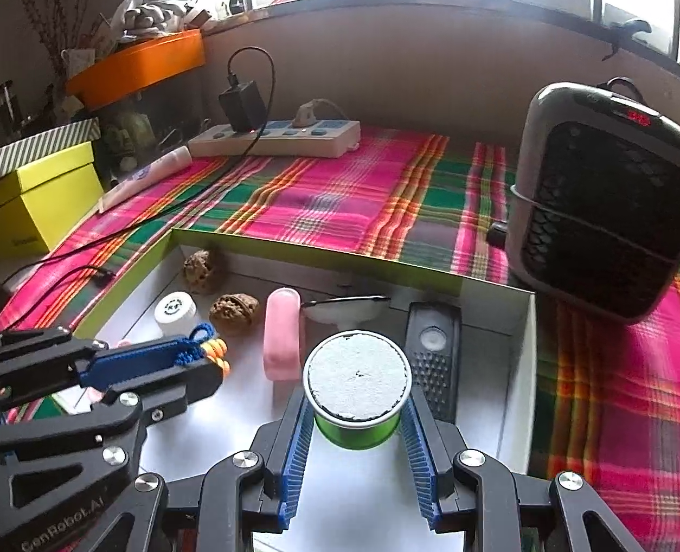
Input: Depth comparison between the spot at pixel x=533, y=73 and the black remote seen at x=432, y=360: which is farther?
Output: The farther one is the spot at pixel x=533, y=73.
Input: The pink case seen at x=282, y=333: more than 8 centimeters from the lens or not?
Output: yes
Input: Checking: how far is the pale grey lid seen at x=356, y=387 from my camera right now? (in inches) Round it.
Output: About 4 inches from the camera.
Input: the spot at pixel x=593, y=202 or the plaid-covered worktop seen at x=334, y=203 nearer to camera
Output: The spot at pixel x=593, y=202 is the nearer one.
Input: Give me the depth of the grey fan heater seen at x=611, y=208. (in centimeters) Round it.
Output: About 13 centimeters.
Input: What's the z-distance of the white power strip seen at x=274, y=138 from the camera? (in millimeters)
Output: Approximately 389 millimeters.
